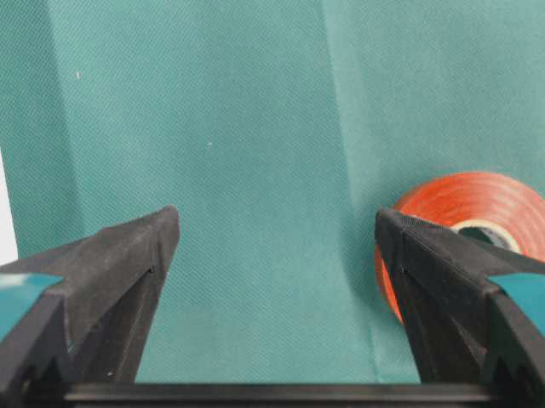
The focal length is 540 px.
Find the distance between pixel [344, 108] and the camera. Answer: approximately 23.5cm
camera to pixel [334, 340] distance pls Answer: approximately 23.4cm
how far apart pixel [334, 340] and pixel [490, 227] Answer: approximately 8.0cm
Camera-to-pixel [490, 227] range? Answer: approximately 21.6cm
